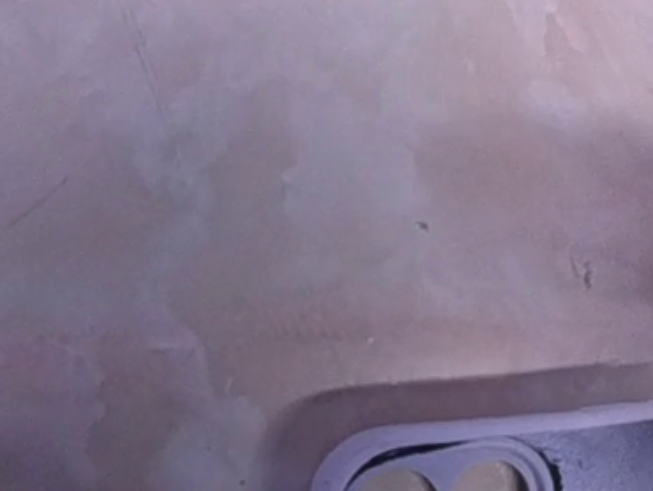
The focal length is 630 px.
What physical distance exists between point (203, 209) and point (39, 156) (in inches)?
1.25

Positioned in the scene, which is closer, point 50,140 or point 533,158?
point 50,140

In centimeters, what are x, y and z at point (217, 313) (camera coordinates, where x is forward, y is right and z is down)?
(10.3, -1.8, 1.1)

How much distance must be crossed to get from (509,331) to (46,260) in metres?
0.084

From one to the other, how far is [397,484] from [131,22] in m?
0.100

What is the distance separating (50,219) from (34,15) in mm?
44

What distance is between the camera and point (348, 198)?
113mm

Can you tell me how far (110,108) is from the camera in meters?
0.108

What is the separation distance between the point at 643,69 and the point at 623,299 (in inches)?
2.45

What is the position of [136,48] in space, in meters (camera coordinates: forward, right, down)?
(0.112, -0.036, -0.038)

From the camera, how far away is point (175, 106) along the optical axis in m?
0.111

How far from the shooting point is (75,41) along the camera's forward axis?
11.0 centimetres

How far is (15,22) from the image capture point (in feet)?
0.356

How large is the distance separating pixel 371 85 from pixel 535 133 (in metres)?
0.037

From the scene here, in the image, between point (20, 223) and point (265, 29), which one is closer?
point (20, 223)

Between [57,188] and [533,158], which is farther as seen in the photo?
[533,158]

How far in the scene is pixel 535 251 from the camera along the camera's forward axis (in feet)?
0.391

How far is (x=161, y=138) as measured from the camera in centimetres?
10.9

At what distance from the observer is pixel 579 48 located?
5.41 inches

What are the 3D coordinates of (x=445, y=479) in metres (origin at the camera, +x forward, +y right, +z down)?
(0.104, 0.021, 0.041)

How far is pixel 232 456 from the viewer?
0.097 m
